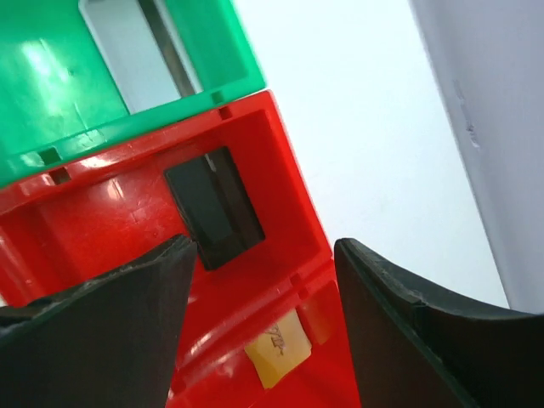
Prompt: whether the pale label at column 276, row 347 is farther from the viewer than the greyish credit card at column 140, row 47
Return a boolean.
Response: True

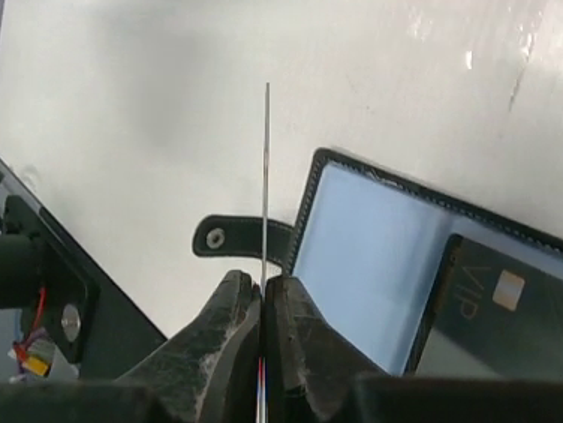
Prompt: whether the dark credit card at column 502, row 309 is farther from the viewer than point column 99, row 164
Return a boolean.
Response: False

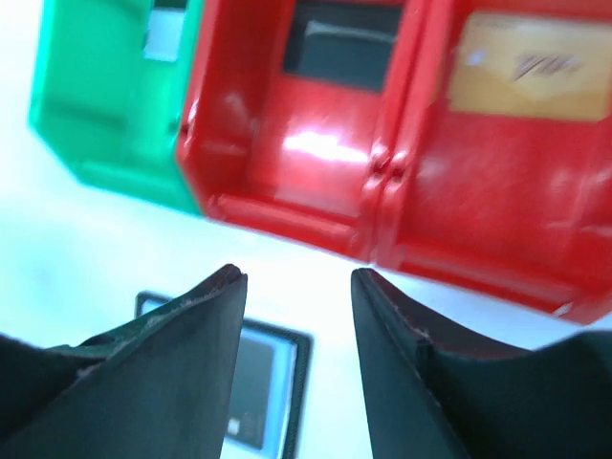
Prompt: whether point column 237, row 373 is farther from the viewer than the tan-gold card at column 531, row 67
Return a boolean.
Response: True

